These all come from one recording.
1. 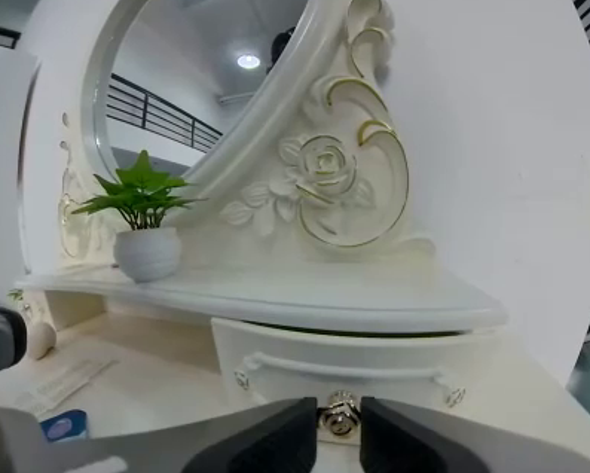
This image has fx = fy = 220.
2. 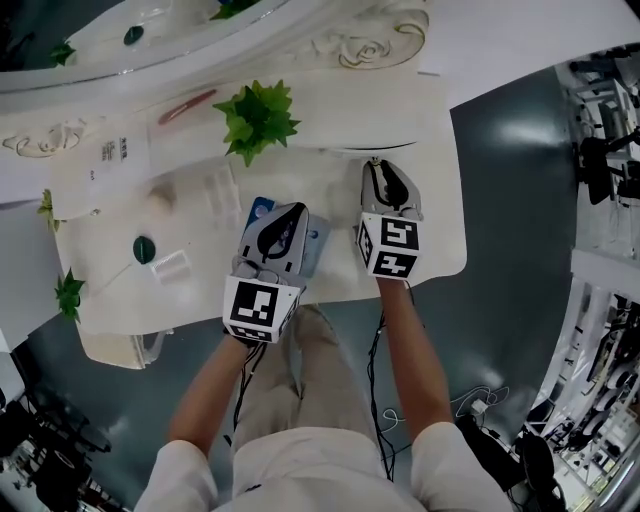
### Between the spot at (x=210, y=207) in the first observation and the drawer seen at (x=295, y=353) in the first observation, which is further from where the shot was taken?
spot at (x=210, y=207) in the first observation

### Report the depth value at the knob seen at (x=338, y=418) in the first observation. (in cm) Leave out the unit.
9.2

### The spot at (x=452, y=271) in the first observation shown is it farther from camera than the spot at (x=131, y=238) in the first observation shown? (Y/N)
Y

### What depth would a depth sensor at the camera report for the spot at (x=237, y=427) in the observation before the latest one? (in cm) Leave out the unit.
6.3

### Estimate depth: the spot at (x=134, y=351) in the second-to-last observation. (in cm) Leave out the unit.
22.9

